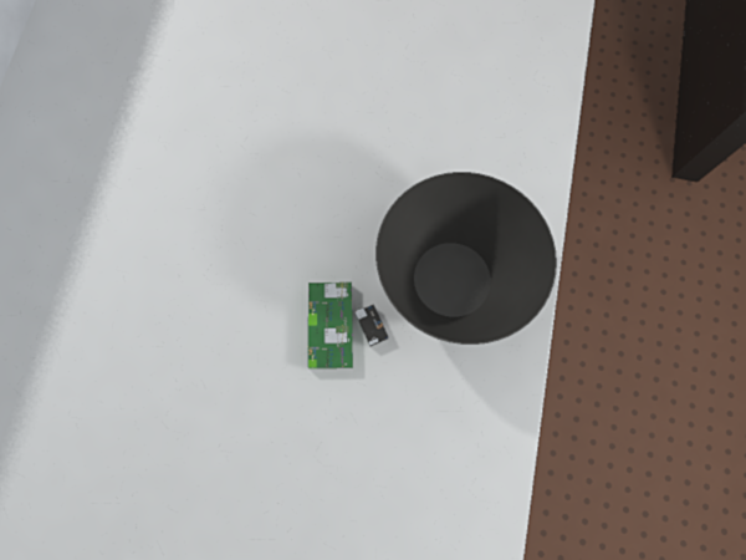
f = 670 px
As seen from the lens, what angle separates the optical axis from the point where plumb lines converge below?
15°
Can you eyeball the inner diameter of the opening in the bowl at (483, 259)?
24.9 cm
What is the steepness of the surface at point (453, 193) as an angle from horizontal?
67°
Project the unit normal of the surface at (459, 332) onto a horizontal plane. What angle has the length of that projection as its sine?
62°
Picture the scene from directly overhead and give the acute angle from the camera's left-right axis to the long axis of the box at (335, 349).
89°
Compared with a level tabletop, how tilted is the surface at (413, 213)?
64°
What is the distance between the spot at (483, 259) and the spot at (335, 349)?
27.8 cm
